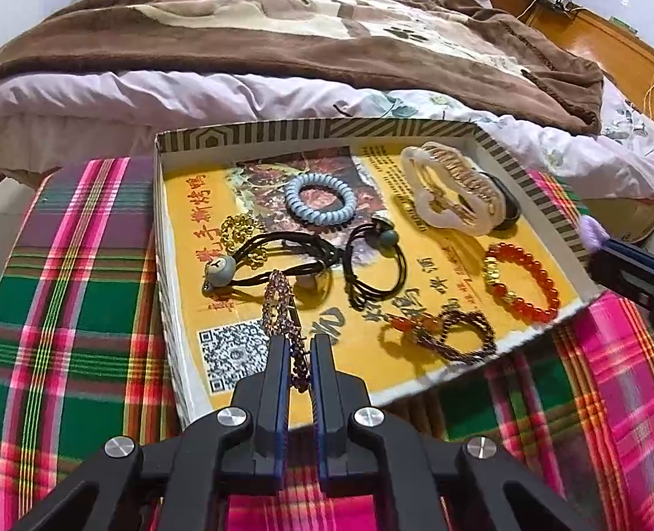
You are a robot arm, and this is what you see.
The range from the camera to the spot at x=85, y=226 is 224 mm.
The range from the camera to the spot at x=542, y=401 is 203 mm.
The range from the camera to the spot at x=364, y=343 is 207 mm.
